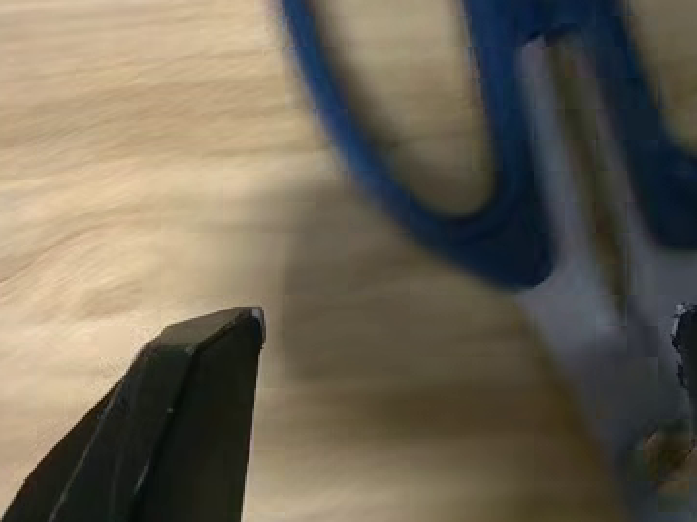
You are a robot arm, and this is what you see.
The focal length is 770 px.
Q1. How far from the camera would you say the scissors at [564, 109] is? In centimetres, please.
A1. 11.8 centimetres.

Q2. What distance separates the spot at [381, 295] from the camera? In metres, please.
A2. 0.121 metres.

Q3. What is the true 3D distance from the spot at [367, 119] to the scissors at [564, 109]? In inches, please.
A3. 1.2 inches.

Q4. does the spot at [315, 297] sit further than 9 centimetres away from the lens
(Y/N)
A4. Y.

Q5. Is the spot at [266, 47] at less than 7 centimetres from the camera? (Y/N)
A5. N.

